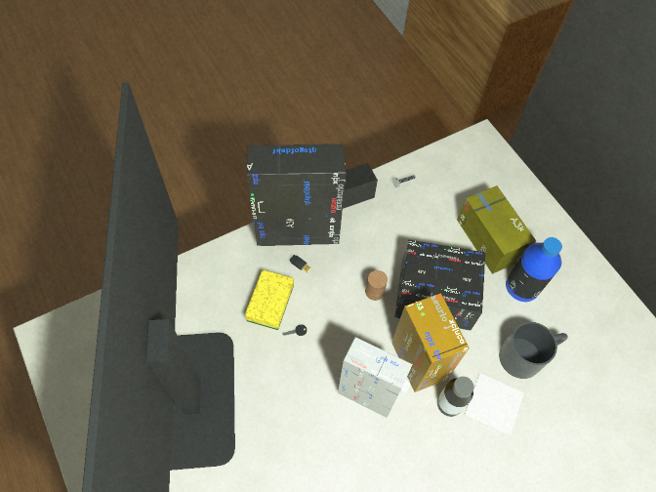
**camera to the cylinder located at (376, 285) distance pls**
about 106.3 centimeters

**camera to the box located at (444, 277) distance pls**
about 104.4 centimeters

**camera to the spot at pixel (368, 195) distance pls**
about 119.8 centimeters

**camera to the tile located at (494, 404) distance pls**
about 102.2 centimeters

